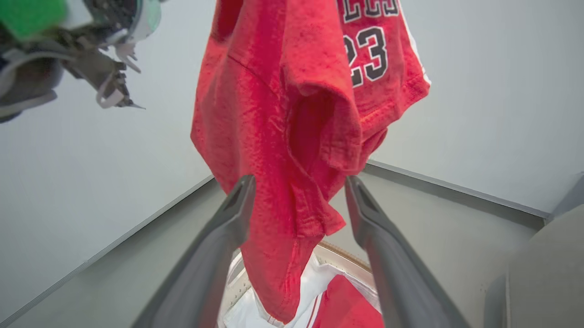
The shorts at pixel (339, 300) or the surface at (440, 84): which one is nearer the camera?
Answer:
I'd say the shorts at pixel (339, 300).
